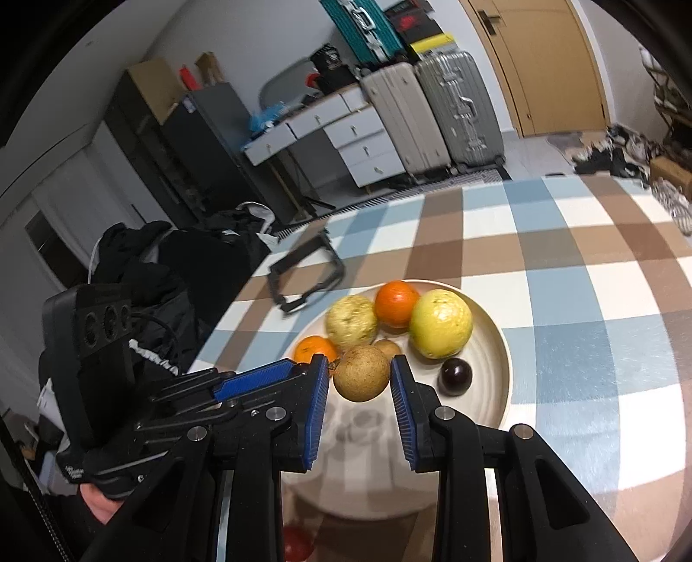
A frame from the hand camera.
Operator: Need to know the nearer one: the spot at x=273, y=354 or the spot at x=554, y=351.
Robot: the spot at x=554, y=351
Operator: Of the two, the spot at x=223, y=113 and the spot at x=432, y=221, which is closest to the camera?
Robot: the spot at x=432, y=221
Operator: nearer the camera? the spot at x=373, y=416 or the spot at x=537, y=380
Robot: the spot at x=537, y=380
